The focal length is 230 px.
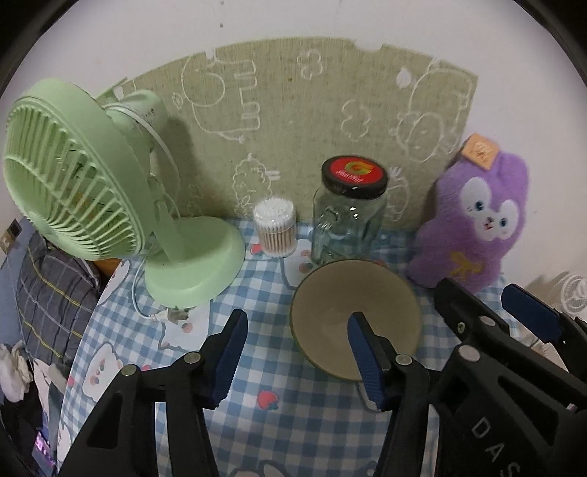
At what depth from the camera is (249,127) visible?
0.838ft

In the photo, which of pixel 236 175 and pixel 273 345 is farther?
pixel 236 175

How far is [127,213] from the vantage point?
0.123 metres

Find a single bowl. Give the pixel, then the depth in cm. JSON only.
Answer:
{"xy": [330, 294], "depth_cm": 23.2}

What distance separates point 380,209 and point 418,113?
0.134 metres

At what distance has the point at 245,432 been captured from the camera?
180 mm

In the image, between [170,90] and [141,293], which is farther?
[141,293]

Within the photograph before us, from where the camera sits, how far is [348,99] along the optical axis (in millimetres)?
208

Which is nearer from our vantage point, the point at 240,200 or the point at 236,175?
the point at 236,175

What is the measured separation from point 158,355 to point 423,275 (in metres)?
0.364

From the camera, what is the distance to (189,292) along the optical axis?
0.901ft

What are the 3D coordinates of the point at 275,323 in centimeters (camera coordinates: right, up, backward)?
(-2.5, -8.1, -26.3)

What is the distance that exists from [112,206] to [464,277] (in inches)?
13.99

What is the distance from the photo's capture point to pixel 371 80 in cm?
18.4

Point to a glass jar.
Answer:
(349,228)

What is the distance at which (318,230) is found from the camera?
25.3cm

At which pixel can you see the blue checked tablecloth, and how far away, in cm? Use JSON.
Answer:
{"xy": [279, 367], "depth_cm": 22.9}

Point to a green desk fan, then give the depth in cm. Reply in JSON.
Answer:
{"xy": [110, 206], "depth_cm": 11.0}

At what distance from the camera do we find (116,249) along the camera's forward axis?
0.148 meters

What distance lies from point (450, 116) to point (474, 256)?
0.569 ft

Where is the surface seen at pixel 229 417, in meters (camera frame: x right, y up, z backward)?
(-0.072, -0.173, -0.191)
